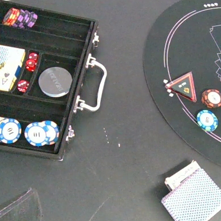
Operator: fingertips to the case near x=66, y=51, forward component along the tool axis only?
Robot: 39.8cm.
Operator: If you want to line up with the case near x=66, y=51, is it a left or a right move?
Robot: Left.
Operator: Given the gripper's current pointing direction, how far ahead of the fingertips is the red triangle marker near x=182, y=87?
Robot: 38.5cm.
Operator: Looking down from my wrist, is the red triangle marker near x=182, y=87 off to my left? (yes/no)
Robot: No.
